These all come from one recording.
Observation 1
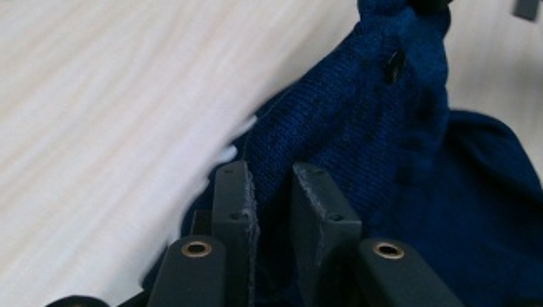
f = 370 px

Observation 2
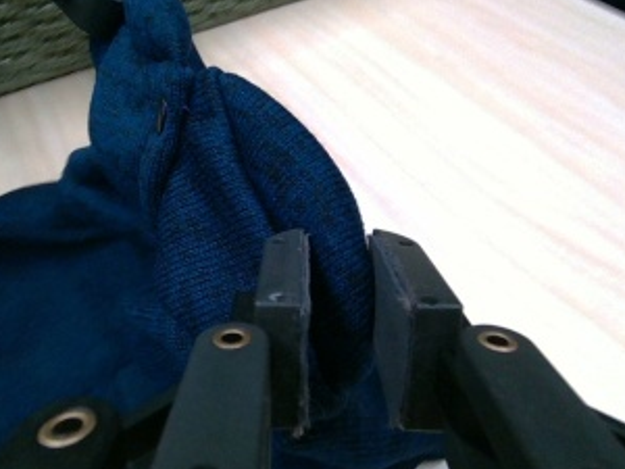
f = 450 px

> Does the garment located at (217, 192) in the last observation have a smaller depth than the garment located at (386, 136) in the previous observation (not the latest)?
Yes
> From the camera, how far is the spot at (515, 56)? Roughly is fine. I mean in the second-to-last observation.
Around 0.34 meters
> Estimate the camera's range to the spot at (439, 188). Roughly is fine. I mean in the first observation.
Around 0.25 meters
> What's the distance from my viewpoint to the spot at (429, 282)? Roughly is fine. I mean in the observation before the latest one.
Around 0.06 meters
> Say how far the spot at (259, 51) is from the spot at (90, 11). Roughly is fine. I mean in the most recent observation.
Around 0.20 meters
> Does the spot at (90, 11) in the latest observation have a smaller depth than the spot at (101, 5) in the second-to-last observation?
Yes
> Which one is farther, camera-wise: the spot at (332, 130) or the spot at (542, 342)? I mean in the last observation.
The spot at (332, 130)
